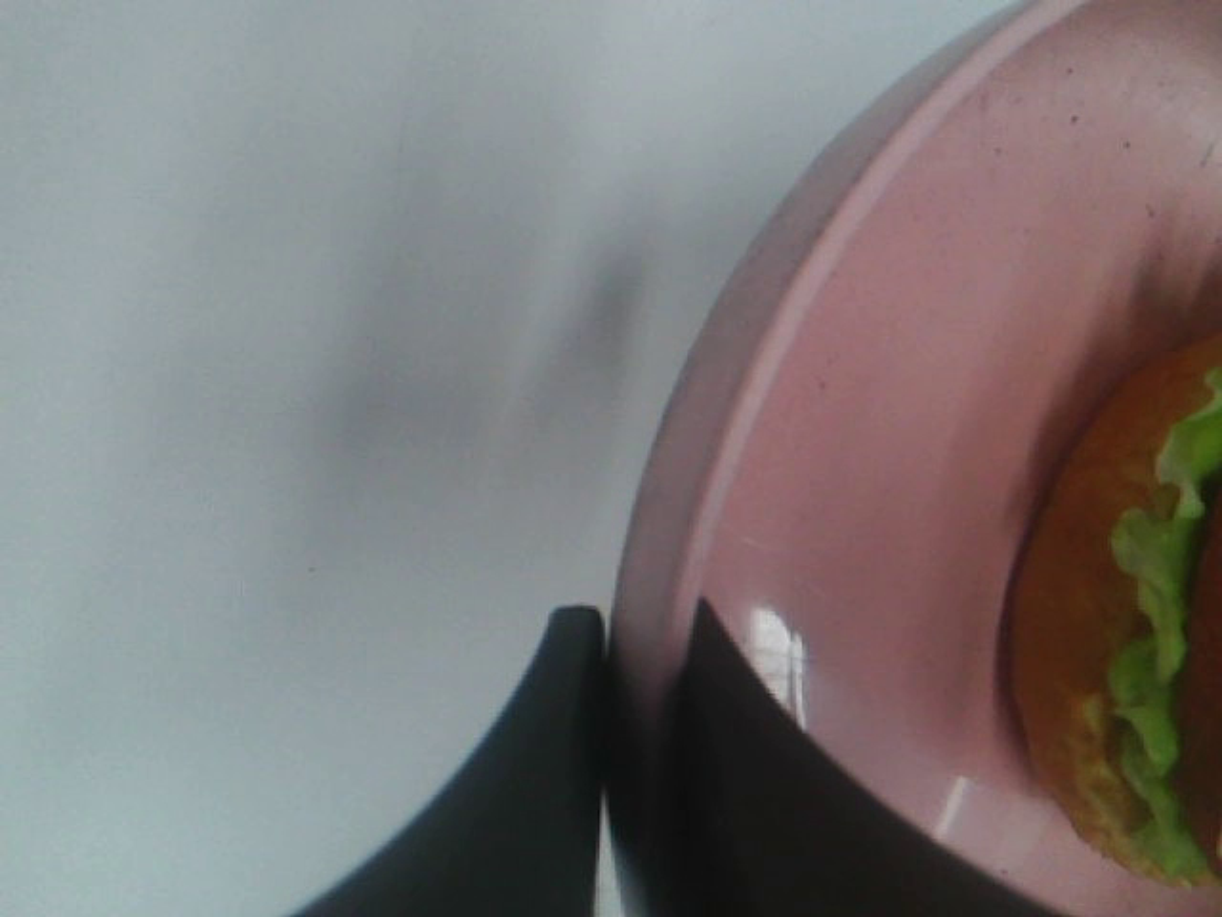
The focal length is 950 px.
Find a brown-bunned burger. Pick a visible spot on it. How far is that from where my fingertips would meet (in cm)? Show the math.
Where the fingertips would meet: pixel (613, 671), depth: about 12.0 cm
Brown-bunned burger: pixel (1117, 577), depth: about 13.4 cm
Forward = object depth - fingertip depth = 13.4 - 12.0 = 1.4 cm
Right of the fingertips: about 7.0 cm
Down from the fingertips: about -1.0 cm
Distance = sqrt(forward^2 + right^2 + down^2) = sqrt(1.4^2 + 7.0^2 + (-1.0)^2) = 7.2 cm
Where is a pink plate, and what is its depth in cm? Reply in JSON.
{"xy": [1003, 237], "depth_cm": 12.9}
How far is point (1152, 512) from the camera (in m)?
0.130
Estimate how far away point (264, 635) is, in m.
0.216
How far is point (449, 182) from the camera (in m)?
0.238
